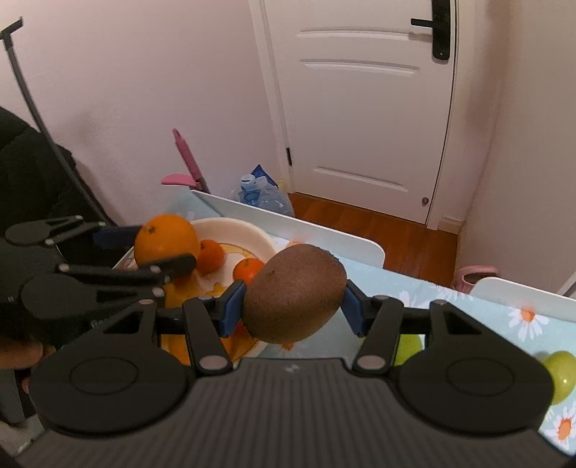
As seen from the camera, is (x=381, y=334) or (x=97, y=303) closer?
(x=381, y=334)

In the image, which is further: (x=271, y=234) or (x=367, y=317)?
(x=271, y=234)

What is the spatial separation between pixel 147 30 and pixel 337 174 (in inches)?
42.15

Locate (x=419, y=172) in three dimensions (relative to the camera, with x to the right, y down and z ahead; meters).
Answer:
(0.572, -0.218, 1.085)

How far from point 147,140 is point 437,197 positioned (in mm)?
1201

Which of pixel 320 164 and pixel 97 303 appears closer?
pixel 97 303

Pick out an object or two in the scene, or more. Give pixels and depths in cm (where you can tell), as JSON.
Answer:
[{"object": "brown kiwi", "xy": [294, 293], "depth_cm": 11.8}, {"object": "door", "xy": [360, 108], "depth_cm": 102.3}, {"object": "water bottle", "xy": [259, 196]}, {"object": "light blue daisy cloth", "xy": [479, 306], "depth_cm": 21.7}]

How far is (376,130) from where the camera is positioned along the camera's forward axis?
3.470 feet

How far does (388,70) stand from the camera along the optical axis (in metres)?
0.85

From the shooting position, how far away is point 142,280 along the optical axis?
0.467 ft

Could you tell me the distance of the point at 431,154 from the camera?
0.99m

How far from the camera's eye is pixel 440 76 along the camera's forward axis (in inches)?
29.73

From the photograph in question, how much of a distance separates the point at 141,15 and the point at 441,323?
3.034 ft

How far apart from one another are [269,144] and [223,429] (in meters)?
1.36

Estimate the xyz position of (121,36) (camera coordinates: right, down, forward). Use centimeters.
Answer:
(-47.6, -52.0, 50.3)

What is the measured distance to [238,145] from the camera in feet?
3.68

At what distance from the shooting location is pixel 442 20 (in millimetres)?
593

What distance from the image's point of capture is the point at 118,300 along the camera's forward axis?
114 millimetres
